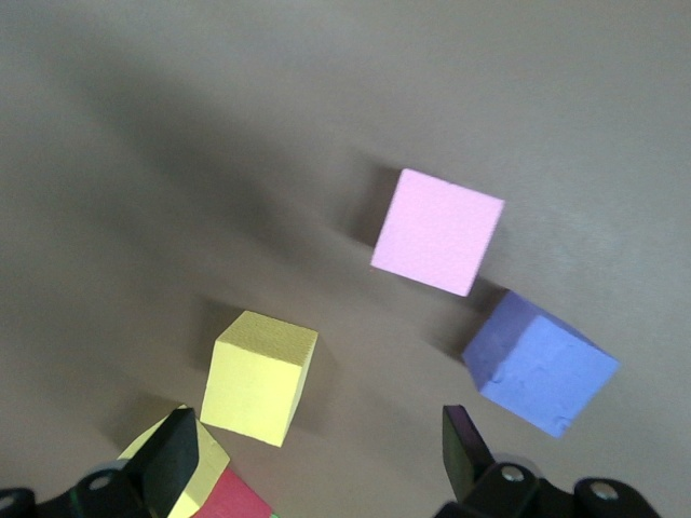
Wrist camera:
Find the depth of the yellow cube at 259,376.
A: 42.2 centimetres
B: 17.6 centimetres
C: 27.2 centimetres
C
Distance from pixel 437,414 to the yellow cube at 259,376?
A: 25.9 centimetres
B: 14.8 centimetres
B
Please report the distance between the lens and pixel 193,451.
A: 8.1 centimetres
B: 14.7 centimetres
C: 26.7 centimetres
B
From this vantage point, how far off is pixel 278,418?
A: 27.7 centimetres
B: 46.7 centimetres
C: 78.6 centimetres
A
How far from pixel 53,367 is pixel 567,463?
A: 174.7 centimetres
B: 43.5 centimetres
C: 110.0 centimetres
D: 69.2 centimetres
B
